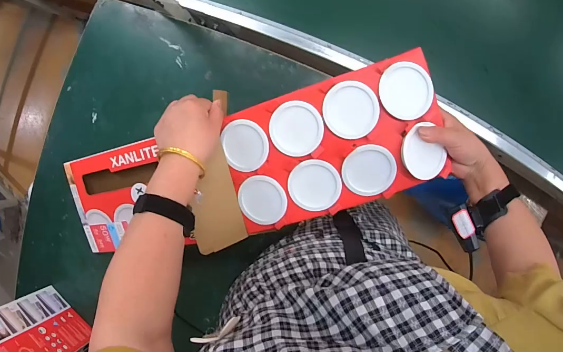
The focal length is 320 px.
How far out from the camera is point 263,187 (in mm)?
451

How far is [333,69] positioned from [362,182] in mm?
211

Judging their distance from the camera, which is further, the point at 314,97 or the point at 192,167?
the point at 314,97

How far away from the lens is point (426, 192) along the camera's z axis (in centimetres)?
99.6

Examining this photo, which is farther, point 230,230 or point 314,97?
point 230,230

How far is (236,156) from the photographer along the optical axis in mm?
450

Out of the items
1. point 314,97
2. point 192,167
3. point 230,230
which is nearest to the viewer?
point 192,167

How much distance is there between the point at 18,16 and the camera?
4.260 ft

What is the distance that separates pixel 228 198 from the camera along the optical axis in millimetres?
458

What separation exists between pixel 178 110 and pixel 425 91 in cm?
31.5

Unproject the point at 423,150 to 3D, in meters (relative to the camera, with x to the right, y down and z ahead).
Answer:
(0.187, -0.028, 0.393)

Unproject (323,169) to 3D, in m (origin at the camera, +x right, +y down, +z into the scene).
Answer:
(0.056, -0.008, 0.431)

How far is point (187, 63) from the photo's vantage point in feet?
1.748

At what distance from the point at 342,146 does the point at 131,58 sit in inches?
17.23

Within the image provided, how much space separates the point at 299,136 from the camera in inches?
16.80

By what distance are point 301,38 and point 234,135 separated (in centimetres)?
22.8

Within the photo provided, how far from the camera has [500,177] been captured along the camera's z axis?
365mm

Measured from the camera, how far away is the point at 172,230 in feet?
1.043

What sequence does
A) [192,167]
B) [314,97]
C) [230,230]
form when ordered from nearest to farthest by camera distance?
1. [192,167]
2. [314,97]
3. [230,230]

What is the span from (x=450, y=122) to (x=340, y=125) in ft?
0.523

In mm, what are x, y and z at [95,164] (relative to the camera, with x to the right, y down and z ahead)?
(-312, -14, 482)

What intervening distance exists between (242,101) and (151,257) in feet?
1.069
